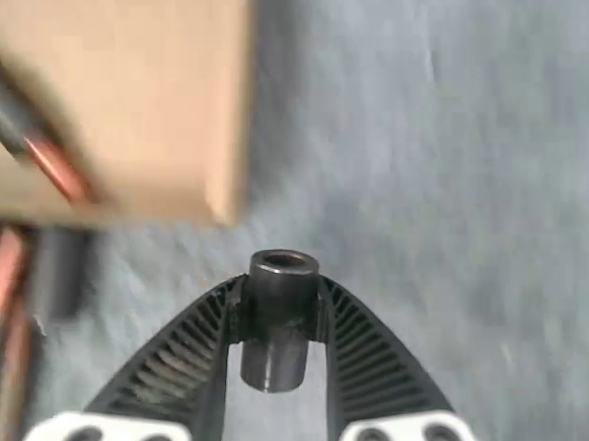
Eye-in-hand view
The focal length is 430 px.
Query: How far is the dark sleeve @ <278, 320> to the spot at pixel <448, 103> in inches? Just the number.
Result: 4.4
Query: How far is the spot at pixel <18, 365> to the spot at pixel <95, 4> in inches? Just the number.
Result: 5.6
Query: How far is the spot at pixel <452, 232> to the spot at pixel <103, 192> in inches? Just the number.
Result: 5.3
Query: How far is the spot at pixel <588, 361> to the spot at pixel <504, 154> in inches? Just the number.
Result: 3.3
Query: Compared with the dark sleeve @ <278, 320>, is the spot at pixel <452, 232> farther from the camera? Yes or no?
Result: yes
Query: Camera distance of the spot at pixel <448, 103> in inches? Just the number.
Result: 6.6
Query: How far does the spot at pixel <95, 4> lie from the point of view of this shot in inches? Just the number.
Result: 6.8
